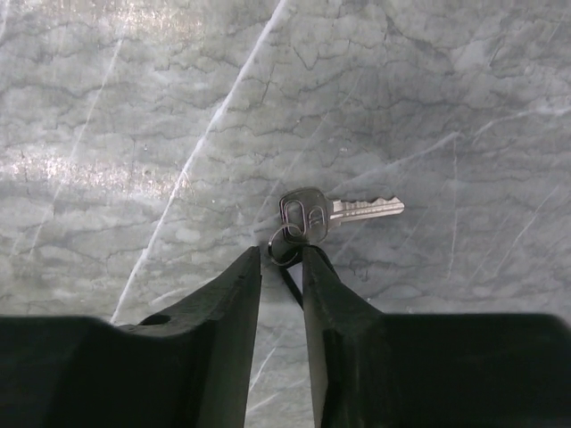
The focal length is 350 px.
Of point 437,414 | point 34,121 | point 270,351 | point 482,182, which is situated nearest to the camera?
point 437,414

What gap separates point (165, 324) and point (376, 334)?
5.3 centimetres

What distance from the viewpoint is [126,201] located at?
141 millimetres

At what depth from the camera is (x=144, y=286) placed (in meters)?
0.156

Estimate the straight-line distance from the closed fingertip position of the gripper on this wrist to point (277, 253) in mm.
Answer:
5

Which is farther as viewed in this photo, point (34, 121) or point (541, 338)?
point (34, 121)

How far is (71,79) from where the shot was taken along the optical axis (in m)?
0.123

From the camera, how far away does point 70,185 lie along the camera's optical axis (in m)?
0.137

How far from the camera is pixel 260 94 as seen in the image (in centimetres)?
13.0

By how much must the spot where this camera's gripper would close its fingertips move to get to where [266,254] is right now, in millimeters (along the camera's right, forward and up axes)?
(-6, 5, 0)

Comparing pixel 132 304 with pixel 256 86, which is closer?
pixel 256 86

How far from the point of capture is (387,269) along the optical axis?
163 mm

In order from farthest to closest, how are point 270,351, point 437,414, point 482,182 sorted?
1. point 270,351
2. point 482,182
3. point 437,414

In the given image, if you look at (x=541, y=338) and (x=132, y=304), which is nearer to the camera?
(x=541, y=338)

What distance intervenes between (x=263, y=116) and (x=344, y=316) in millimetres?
85

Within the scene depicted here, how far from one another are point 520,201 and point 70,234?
0.639 feet

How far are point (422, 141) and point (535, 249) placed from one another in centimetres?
8.2

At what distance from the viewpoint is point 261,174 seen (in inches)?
5.57

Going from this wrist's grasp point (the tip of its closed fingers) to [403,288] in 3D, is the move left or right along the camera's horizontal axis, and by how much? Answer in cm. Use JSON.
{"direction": "right", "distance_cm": 5.9}

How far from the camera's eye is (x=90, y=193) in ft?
0.455

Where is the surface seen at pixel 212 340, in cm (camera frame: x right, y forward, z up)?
(-1.5, 6.6, -2.4)

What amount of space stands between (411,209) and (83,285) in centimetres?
14.8

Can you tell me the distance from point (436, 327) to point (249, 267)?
91mm

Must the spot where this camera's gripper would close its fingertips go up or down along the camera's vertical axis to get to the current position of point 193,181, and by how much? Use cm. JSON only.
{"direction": "up", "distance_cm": 3.1}

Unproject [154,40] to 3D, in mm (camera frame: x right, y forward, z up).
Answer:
(-48, 121, 60)

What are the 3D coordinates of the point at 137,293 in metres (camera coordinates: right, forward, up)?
(-0.069, 0.157, -0.037)

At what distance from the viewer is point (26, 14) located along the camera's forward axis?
11.5 cm
